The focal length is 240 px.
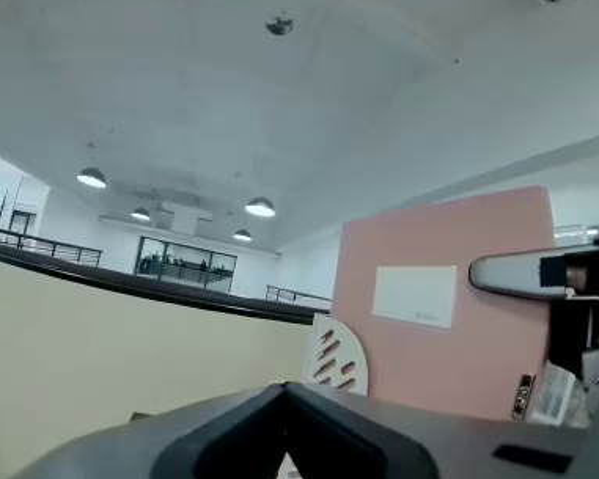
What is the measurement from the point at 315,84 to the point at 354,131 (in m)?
0.957

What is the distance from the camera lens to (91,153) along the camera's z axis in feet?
12.845

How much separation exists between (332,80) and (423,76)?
1038mm

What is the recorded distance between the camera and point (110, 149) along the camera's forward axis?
3.915 m

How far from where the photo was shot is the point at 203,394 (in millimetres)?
406

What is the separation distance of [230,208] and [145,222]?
235.6 centimetres

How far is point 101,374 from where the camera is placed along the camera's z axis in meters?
0.340

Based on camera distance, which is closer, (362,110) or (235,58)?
(235,58)

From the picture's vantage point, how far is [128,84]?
2614 mm

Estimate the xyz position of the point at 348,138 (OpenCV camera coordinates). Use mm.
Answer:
(758, -1554, 3560)

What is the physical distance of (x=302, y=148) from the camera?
3.882m

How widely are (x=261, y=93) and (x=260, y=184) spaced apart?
2279mm

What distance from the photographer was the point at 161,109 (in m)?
3.119

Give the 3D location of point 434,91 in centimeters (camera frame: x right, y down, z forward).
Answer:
(141.1, -154.9, 215.0)

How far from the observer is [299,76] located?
8.564 ft

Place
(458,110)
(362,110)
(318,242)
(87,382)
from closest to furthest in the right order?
(87,382)
(458,110)
(362,110)
(318,242)

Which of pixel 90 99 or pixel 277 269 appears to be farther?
pixel 277 269

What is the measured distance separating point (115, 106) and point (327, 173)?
3766 millimetres

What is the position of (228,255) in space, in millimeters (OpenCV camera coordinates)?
(-1948, 421, 6354)

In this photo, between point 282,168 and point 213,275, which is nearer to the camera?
point 282,168

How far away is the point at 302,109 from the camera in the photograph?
312.0 cm

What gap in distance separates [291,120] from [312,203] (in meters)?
1.728

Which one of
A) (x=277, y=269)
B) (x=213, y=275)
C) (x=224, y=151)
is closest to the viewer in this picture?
(x=224, y=151)
